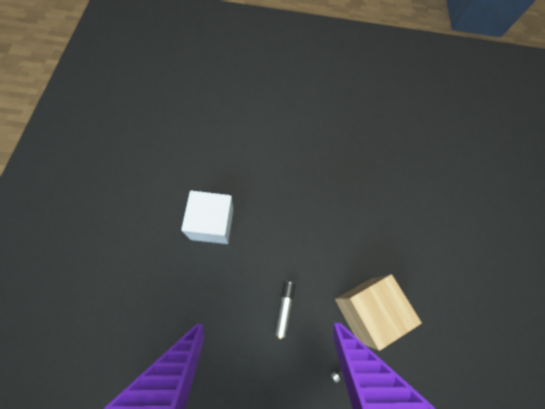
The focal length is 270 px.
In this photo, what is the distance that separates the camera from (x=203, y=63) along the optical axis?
32.5 centimetres

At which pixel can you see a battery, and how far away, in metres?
(284, 310), 0.227 metres

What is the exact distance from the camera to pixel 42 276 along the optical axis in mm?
231

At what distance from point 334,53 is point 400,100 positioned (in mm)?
104

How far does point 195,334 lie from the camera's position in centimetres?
14.2

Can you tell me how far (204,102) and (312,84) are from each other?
0.131m

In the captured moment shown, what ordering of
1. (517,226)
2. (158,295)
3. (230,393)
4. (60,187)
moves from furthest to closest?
(517,226) > (60,187) > (158,295) > (230,393)

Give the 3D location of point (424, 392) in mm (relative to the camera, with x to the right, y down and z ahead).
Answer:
(126, 156, 223)

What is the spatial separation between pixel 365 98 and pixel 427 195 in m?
0.136

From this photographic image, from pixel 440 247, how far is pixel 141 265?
11.30 inches

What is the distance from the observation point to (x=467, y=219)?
281mm

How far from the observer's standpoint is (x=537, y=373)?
23.5 centimetres

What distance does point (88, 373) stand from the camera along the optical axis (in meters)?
0.210

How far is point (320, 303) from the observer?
24.1 centimetres

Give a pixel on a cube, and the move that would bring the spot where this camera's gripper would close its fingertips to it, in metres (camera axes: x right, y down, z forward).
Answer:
[378,312], offset (0.083, 0.013, 0.057)

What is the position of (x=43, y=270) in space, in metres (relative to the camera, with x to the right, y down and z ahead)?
(-0.199, 0.057, 0.232)

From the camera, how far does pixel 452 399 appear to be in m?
0.223

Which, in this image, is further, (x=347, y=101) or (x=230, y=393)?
(x=347, y=101)

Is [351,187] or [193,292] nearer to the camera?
[193,292]
